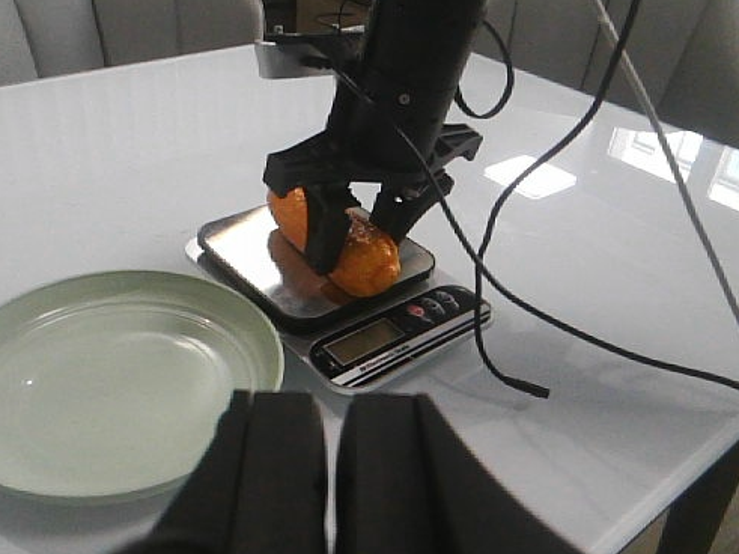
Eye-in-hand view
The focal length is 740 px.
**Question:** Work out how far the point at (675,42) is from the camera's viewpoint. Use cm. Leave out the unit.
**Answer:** 110.8

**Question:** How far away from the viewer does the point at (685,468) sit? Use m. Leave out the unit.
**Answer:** 0.456

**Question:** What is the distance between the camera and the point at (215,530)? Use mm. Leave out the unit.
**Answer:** 77

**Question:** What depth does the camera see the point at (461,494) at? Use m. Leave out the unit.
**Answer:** 0.082

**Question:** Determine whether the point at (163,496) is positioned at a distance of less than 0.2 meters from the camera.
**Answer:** Nope

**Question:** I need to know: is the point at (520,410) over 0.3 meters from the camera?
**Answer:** Yep

